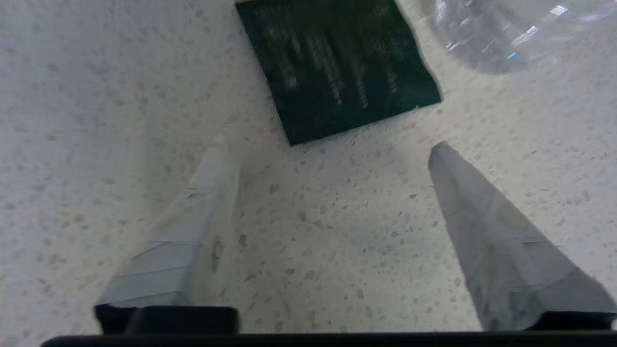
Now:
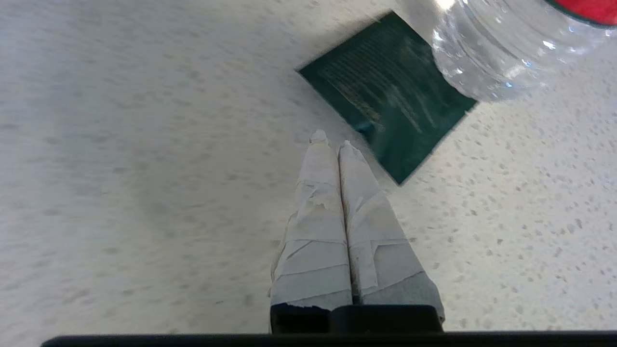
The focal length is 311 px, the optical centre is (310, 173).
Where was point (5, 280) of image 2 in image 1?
[4, 200]
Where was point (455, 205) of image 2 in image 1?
hidden
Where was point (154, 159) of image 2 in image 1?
[155, 95]
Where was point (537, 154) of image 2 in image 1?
[550, 123]
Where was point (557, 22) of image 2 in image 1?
out of view
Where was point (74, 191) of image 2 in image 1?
[74, 120]
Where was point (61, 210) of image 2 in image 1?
[60, 137]
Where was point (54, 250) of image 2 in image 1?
[52, 176]
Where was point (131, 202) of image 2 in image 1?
[130, 135]
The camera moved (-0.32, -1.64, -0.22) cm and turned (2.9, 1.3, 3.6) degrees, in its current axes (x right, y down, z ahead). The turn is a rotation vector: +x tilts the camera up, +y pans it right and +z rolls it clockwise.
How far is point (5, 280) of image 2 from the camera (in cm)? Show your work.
In image 1: (4, 200)
Lens distortion: small
Without the rotation = (4, 200) rotated by (-2.9, -1.3, -3.6) degrees = (-10, 237)
Parallax in y = 237 - 280 = -43 px
Pixels from centre = 237 - 173 = 64 px
Depth = (focal length × move down - pixels from centre × move ahead) / parallax = (311 × (-1.64) - 64 × (-0.22)) / (-43) = (-510.04 - (-14.08)) / (-43) = -495.96 / (-43) = 11.5 cm
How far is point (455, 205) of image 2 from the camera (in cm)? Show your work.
In image 1: hidden, so can't triangulate
Depth ≈ 15.5 cm
